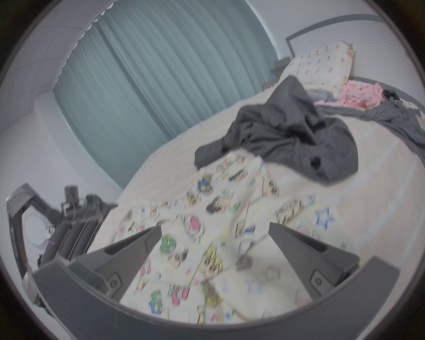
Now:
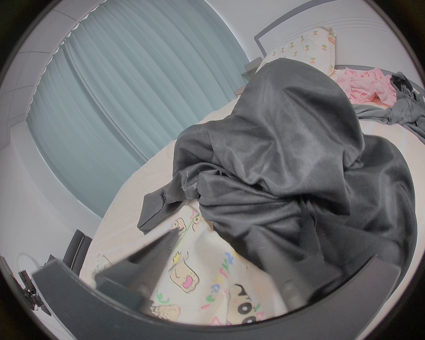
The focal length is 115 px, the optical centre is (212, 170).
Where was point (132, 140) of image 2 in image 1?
[163, 115]
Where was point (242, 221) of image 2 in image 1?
[269, 145]
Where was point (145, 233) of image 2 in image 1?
[198, 168]
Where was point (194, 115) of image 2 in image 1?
[222, 100]
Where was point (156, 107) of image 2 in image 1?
[189, 89]
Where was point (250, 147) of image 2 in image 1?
[276, 114]
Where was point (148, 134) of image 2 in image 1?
[178, 112]
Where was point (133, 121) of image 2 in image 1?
[166, 99]
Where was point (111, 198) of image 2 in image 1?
[133, 167]
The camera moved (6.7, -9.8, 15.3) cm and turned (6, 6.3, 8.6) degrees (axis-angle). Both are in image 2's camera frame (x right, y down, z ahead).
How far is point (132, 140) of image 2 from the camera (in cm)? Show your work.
Same point in image 1: (163, 115)
Lens distortion: too large to triangulate
Estimated depth ≈ 114.3 cm
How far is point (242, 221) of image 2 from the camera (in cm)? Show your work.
Same point in image 1: (269, 145)
Lens distortion: too large to triangulate
Estimated depth ≈ 10.1 cm
